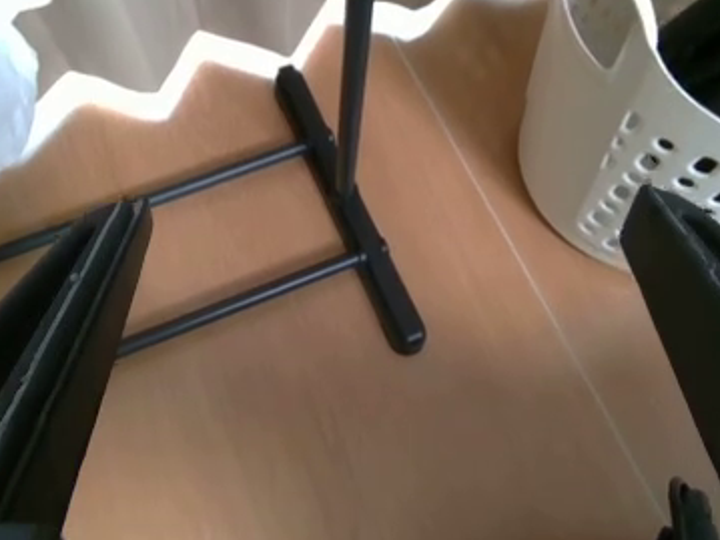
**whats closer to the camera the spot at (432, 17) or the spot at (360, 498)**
The spot at (360, 498).

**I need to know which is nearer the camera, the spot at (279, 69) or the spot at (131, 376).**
The spot at (131, 376).

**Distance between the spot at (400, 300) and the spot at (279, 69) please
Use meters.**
About 0.361 m.

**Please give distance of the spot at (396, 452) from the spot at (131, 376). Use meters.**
About 0.309 m.

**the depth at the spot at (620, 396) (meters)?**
About 0.766 m.

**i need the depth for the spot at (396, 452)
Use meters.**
About 0.729 m.

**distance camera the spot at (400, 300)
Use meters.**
About 0.762 m.

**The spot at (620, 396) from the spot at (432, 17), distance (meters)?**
About 0.584 m.

